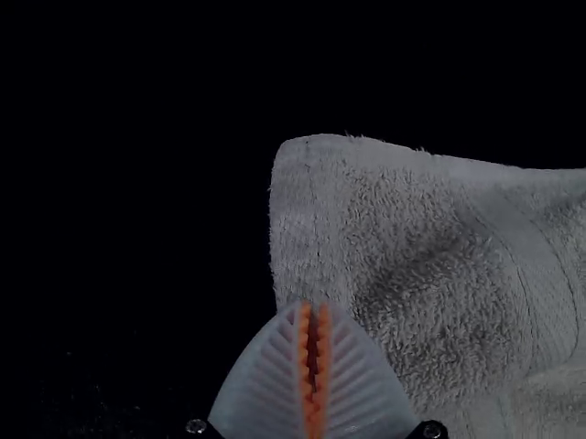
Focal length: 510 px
What's the depth to the spot at (55, 406)? [cm] 16.2 cm
distance camera the spot at (103, 406)
[cm] 16.6 cm
From the spot at (55, 406), how far is the spot at (103, 406)? [cm] 2.2 cm
